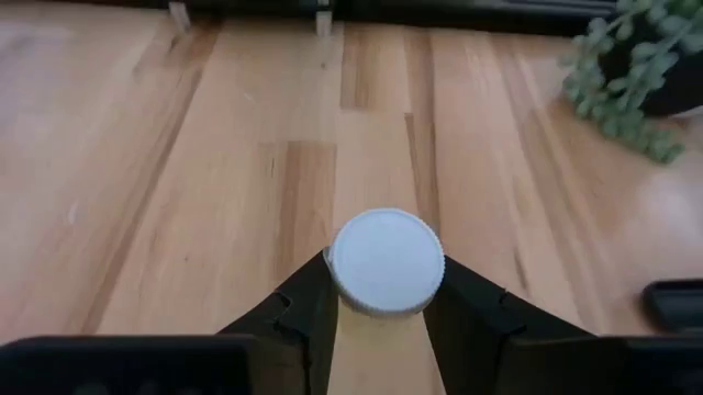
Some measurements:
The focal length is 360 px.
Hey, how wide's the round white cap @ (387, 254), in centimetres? 2.7 cm
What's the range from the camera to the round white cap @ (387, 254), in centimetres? 8.4 cm
